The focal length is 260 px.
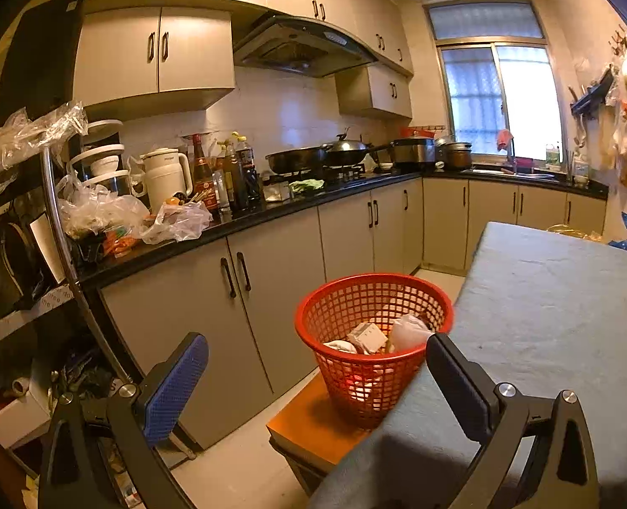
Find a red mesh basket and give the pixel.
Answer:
[373,345]

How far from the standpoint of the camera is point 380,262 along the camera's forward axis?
1.40m

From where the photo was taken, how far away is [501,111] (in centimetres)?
156.2

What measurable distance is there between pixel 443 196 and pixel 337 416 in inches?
66.94

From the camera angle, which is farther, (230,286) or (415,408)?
(230,286)

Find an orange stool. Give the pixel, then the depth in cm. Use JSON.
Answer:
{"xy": [310, 424], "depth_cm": 33.8}

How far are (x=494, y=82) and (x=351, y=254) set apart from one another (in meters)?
2.12

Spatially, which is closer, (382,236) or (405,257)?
(382,236)

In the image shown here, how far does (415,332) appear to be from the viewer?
0.26 meters

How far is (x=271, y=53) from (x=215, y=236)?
3.573ft

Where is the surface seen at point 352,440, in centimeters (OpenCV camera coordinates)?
(5.5, 27.0, 30.0)

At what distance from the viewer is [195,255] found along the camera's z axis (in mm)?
638

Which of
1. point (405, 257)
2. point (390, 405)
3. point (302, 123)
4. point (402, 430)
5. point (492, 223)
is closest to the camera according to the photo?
point (402, 430)

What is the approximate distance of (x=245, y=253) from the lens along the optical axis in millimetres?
756

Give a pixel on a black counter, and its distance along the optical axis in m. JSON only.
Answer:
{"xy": [243, 224], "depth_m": 0.730}

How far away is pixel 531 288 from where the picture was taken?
29.3cm

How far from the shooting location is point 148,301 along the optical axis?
553mm

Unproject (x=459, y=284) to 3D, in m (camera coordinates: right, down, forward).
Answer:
(1.044, 0.214, 1.633)

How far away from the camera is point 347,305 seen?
1.367ft

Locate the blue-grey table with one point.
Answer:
(549, 316)

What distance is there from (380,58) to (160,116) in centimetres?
154.9
